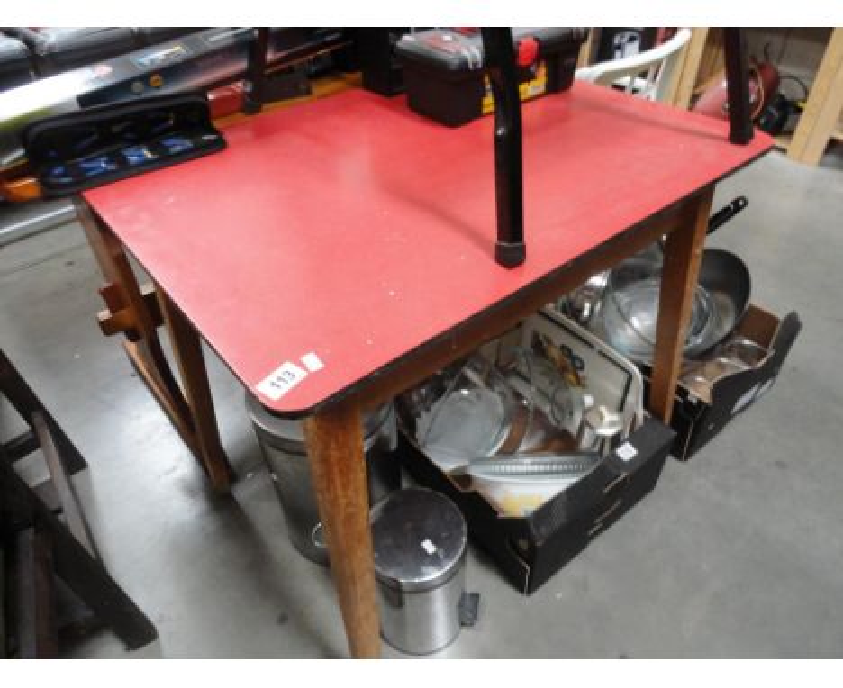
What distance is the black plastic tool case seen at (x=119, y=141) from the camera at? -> Its depth is about 137 centimeters.
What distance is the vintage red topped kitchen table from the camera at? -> Its depth is about 112 centimeters.
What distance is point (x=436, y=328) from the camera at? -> Its depth is about 102 centimeters.
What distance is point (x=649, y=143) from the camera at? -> Its depth is about 137 centimeters.
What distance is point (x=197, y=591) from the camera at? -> Its depth is about 164 centimeters.
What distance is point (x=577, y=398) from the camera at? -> Its depth is about 176 centimeters.
